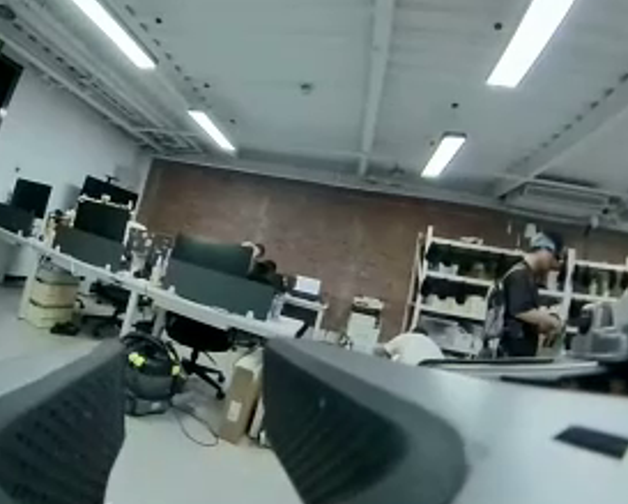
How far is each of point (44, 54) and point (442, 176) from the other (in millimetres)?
5610

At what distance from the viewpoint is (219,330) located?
277.1cm

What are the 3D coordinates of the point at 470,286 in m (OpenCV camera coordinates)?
(2.030, 0.484, 4.720)

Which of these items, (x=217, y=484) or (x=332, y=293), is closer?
(x=217, y=484)

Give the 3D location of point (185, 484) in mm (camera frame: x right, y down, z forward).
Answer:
(-564, 1217, 1611)

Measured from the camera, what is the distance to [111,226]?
2.60m

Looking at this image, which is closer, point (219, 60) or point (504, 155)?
point (219, 60)

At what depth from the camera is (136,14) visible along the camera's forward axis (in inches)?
86.76

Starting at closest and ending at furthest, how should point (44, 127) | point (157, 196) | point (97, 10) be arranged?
point (97, 10) → point (44, 127) → point (157, 196)

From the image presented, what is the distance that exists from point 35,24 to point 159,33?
123.1cm

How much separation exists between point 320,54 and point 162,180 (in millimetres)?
3611

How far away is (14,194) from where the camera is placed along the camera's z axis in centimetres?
277.2

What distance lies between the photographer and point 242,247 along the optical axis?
2.52m

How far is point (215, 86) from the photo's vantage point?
134.33 inches

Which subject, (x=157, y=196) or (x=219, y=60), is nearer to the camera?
(x=219, y=60)

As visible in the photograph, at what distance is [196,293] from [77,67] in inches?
125.37

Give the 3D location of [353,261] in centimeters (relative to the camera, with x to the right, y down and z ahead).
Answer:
(55.8, 13.4, 521.1)

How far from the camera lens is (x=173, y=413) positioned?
7.426 feet

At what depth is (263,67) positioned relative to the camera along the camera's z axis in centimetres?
298.2

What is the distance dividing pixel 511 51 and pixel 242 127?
3541 millimetres

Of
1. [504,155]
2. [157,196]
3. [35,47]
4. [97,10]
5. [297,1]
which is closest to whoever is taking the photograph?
[97,10]

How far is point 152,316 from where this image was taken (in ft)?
10.90

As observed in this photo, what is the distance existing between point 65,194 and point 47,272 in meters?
1.83
